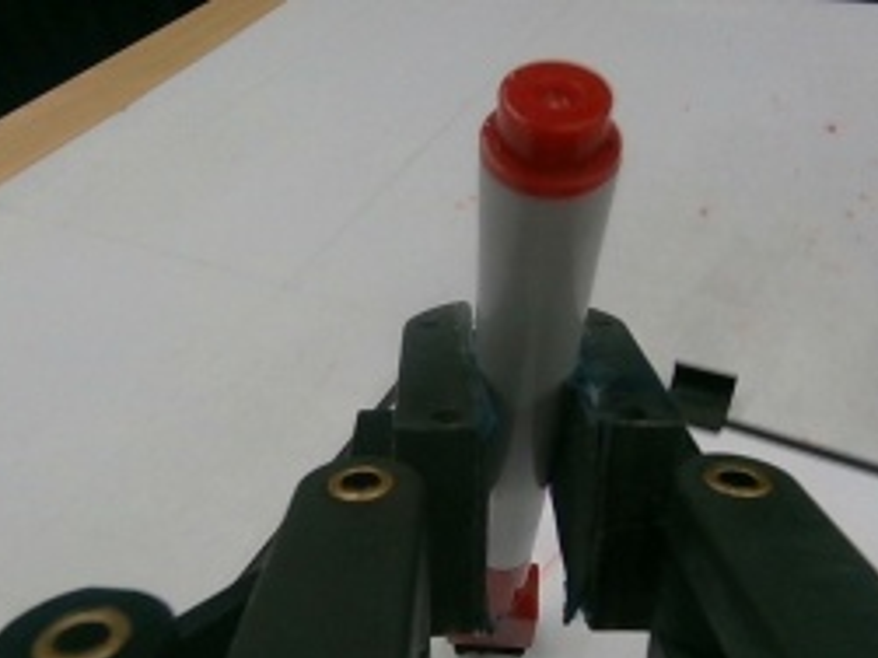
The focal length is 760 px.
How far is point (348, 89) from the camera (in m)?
0.339
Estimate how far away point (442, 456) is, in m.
0.082
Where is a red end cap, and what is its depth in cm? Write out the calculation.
Pixel: (547, 138)
Opposite edges: (552, 64), (552, 197)
Size in the image = 197 − 64 = 133 px
True size ≈ 1.2 cm
Depth = focal length × true size ÷ size in the image = 760 × 1.2 ÷ 133 = 6.9 cm
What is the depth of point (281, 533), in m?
0.070
